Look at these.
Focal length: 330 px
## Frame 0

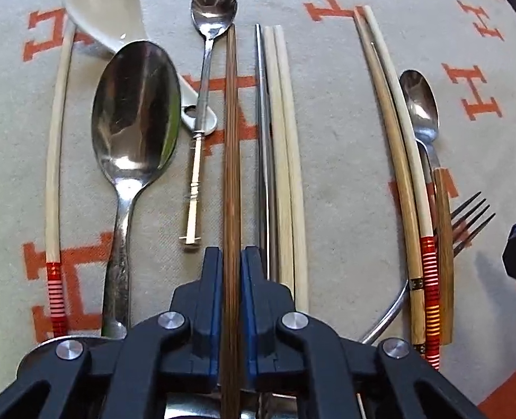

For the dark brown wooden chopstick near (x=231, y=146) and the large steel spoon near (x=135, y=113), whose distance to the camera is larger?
The dark brown wooden chopstick is further.

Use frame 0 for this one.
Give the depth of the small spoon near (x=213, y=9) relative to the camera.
I'd say 6.2 inches.

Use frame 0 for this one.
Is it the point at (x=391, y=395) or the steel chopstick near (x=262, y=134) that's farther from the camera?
The more distant is the steel chopstick near (x=262, y=134).

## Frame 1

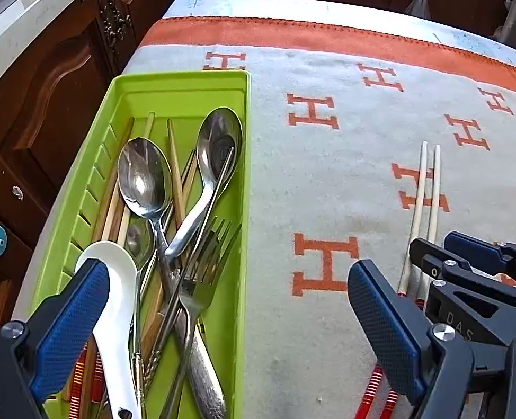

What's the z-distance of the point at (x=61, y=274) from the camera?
The point at (x=61, y=274) sits about 6.7 inches away.

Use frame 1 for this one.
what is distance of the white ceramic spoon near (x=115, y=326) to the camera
Maybe 6.7 inches.

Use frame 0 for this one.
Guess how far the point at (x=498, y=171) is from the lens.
Its depth is about 6.9 inches.

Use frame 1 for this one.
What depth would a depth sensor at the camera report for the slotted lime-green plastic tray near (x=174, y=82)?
Close to 10.0 inches.

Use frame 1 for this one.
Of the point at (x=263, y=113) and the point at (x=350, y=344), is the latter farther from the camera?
Nope.

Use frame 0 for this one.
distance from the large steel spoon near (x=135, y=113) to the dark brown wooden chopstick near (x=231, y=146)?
Around 1.8 inches, point to point.

